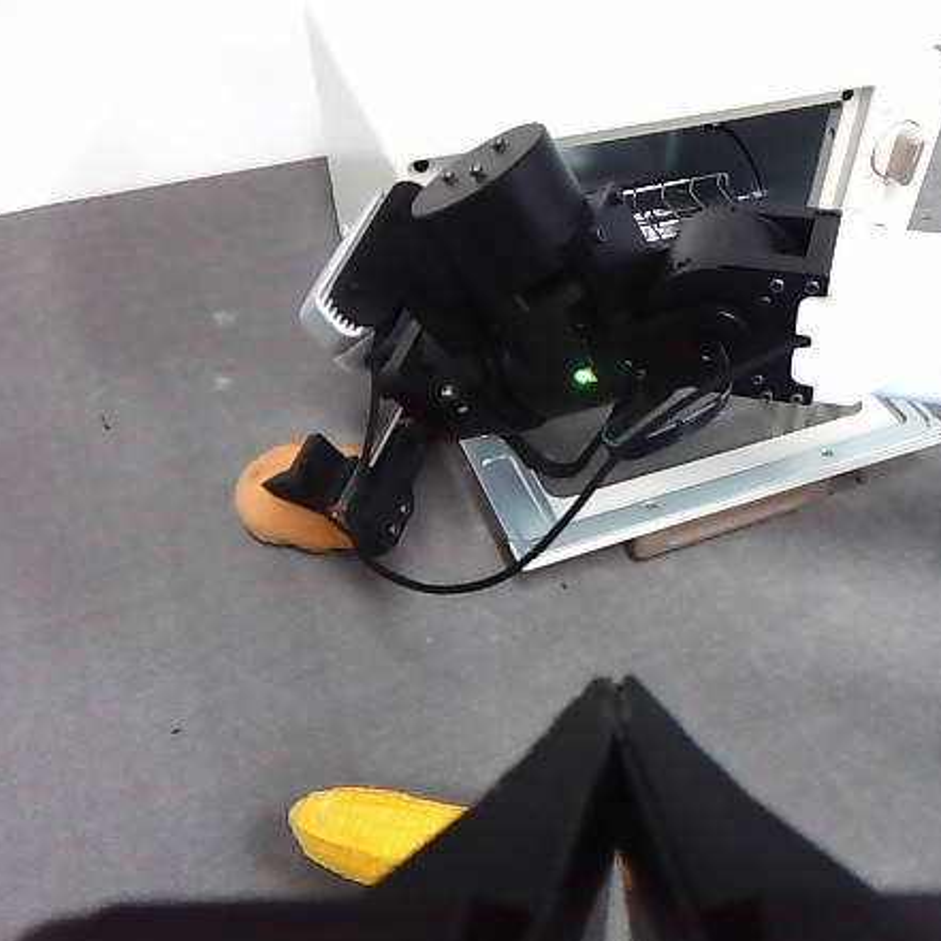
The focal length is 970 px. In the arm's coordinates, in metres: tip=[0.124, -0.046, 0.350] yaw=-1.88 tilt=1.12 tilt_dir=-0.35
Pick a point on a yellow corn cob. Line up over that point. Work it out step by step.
Yellow corn cob: pixel (374, 835)
Going straight down, the gripper lands: below the picture
Error right in the picture: about -0.088 m
Error up in the picture: about 0.129 m
Picture right, in the arm's axes = (cos(yaw), sin(yaw)) = (cos(-1.88), sin(-1.88)) = (-0.304, -0.953)
Picture up, in the arm's axes = (-sin(yaw), cos(yaw)) = (0.953, -0.304)
Move = error right * picture right + error up * picture up = -0.088 * (-0.304, -0.953) + 0.129 * (0.953, -0.304) = (0.150, 0.045) m
New position = tip + move = (0.124, -0.046) + (0.150, 0.045) = (0.274, -0.001) m
Distance to move = sqrt(0.150^2 + 0.045^2) = 0.157 m
Already lined up (within 0.02 m)? 0.157 >= 0.02, so no
